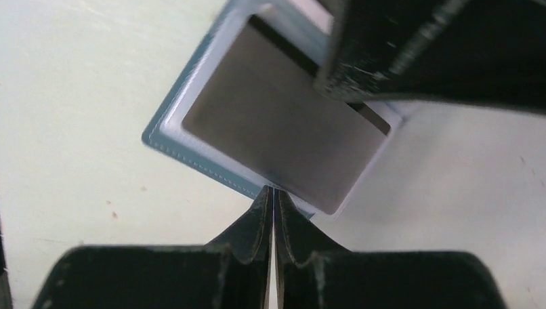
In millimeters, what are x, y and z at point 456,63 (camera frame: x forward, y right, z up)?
(76, 49, 24)

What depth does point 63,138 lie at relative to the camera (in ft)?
0.451

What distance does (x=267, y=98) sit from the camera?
0.125m

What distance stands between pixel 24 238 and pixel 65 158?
0.062 meters

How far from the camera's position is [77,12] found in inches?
4.47

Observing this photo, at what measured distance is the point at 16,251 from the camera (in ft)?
0.547

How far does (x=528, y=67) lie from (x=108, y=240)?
0.200 metres

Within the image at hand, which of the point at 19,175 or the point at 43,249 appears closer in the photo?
the point at 19,175

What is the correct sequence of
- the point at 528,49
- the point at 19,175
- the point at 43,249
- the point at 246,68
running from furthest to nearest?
the point at 43,249, the point at 19,175, the point at 246,68, the point at 528,49

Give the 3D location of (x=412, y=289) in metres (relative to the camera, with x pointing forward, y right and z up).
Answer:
(0.030, 0.015, -0.014)

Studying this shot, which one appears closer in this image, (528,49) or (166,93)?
(528,49)

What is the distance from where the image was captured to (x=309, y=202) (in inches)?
5.79

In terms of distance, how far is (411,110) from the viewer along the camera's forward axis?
15.2cm

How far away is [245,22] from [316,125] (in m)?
0.052

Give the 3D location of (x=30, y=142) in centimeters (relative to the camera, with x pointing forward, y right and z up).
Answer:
(13.7, -11.3, 0.6)

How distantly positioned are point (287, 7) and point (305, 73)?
0.027m

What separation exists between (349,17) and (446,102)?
0.039 metres

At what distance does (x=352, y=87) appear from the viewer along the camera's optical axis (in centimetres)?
10.9

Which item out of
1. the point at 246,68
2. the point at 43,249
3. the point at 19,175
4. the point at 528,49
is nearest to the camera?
the point at 528,49

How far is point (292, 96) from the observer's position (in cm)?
12.6

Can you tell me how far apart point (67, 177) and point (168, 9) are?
3.86 inches

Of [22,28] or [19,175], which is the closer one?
[22,28]

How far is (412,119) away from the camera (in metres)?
0.155
